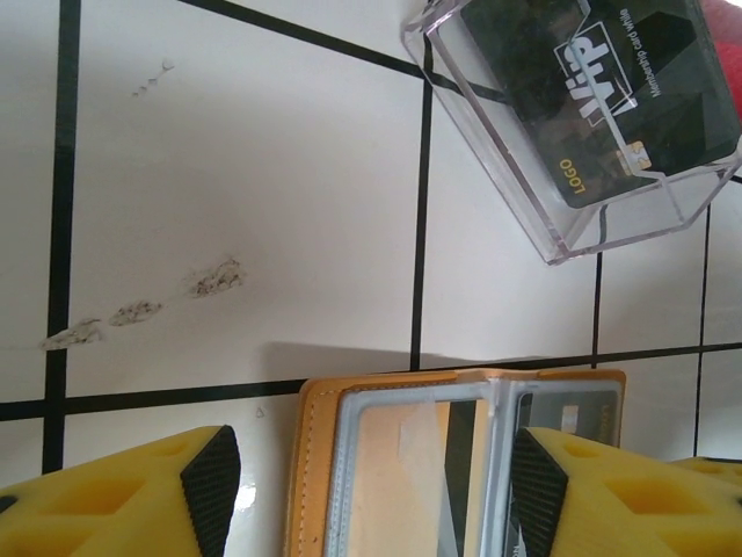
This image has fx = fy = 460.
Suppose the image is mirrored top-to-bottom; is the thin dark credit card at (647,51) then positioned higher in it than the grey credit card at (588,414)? no
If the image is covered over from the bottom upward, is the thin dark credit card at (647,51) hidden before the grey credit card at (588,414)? no
